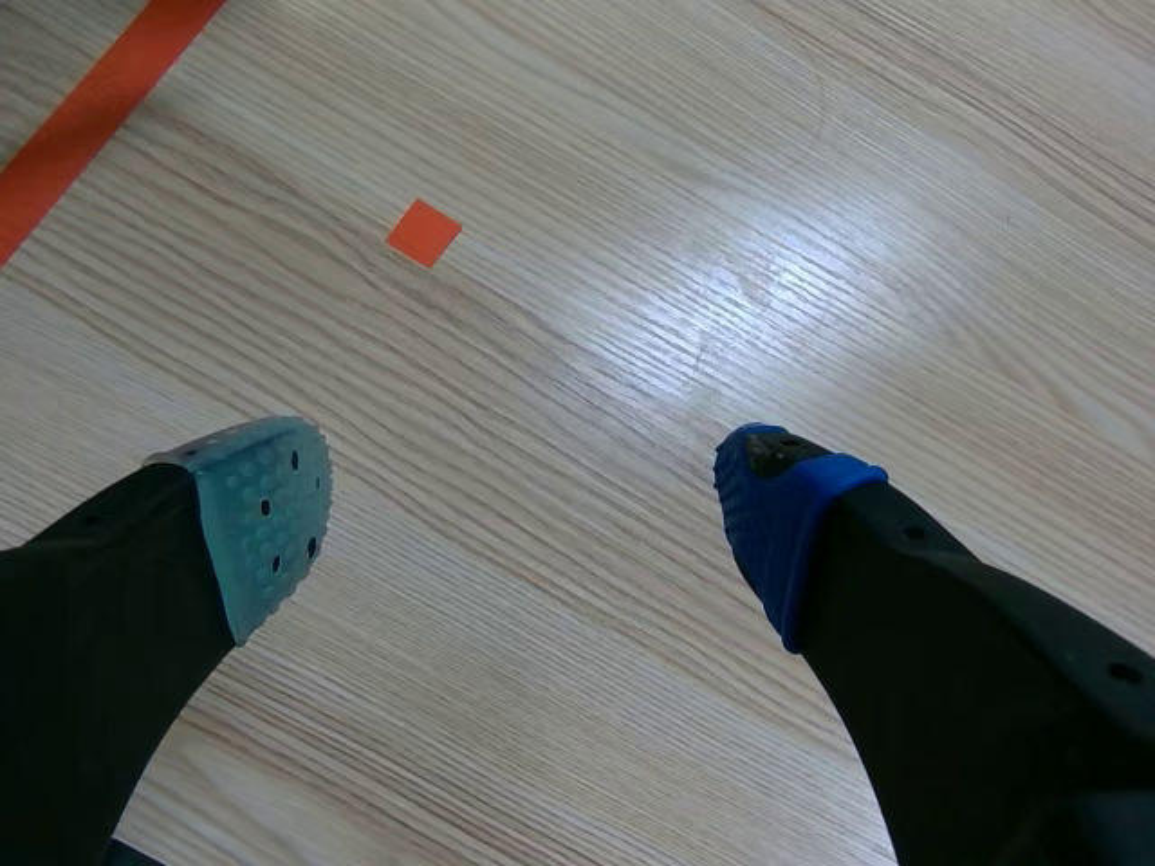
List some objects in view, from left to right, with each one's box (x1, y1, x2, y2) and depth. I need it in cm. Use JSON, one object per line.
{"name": "orange tape strip", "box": [0, 0, 226, 267], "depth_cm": 23.4}
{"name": "orange square tape", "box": [386, 200, 462, 267], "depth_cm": 25.4}

